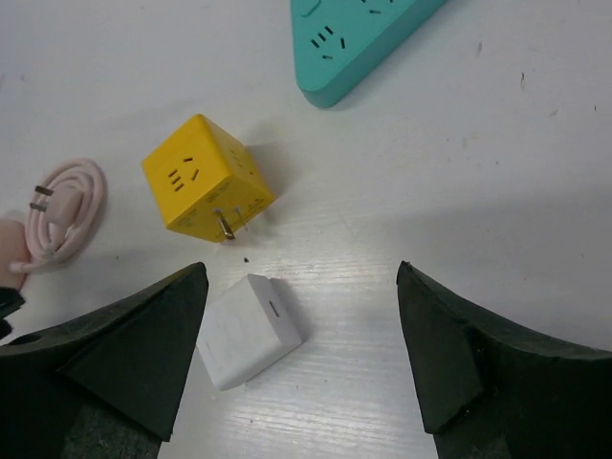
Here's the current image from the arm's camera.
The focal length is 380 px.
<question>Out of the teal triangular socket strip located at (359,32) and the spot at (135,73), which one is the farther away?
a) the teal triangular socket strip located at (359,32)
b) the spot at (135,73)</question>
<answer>b) the spot at (135,73)</answer>
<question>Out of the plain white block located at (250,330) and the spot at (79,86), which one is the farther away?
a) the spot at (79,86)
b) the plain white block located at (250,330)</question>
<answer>a) the spot at (79,86)</answer>
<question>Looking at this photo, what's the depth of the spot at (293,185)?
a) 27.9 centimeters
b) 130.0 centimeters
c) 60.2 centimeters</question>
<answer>a) 27.9 centimeters</answer>
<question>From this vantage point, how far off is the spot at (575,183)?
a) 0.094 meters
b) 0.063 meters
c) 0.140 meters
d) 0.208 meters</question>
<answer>d) 0.208 meters</answer>
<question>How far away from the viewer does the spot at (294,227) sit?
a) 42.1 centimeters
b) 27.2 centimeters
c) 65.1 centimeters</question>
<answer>b) 27.2 centimeters</answer>
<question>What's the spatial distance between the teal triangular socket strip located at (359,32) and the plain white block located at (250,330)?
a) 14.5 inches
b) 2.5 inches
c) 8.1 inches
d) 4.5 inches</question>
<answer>c) 8.1 inches</answer>
